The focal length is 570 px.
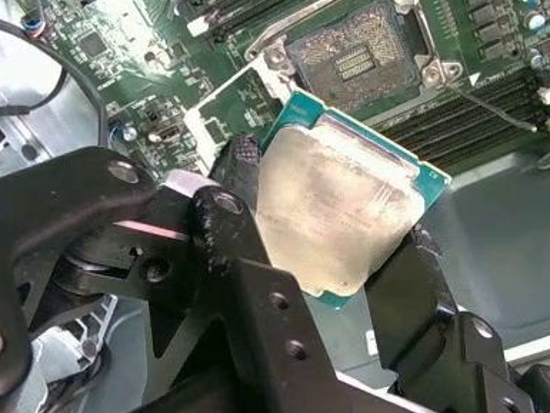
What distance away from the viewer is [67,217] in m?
0.087

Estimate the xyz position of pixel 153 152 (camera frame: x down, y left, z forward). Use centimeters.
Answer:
(-3.2, 7.3, 34.5)

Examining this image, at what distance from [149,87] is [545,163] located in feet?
0.740

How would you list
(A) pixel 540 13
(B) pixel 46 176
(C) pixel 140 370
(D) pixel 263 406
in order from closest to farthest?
(D) pixel 263 406
(B) pixel 46 176
(A) pixel 540 13
(C) pixel 140 370

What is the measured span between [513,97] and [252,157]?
230mm

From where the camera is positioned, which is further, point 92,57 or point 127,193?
point 92,57

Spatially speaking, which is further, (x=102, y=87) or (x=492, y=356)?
(x=102, y=87)

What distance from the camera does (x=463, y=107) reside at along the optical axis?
320mm

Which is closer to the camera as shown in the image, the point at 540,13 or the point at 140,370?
the point at 540,13

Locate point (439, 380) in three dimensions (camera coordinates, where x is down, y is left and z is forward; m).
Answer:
(0.033, -0.031, 0.105)

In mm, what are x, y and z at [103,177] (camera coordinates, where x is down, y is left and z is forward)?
(-5, 30, 100)

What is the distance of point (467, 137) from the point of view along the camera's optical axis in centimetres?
32.9

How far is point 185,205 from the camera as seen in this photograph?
0.117 m

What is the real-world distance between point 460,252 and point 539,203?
0.050m

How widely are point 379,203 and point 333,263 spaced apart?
2.0 cm

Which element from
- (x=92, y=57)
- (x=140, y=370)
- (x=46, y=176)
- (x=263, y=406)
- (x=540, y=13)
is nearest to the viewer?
(x=263, y=406)

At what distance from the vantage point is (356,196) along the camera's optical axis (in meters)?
0.138

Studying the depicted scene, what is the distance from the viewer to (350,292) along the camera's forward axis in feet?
0.503

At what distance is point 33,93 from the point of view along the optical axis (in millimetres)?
342

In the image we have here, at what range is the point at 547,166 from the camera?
31.2cm

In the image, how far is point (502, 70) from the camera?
0.310 m

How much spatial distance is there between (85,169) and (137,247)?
1.7cm

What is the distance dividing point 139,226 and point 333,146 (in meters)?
0.053
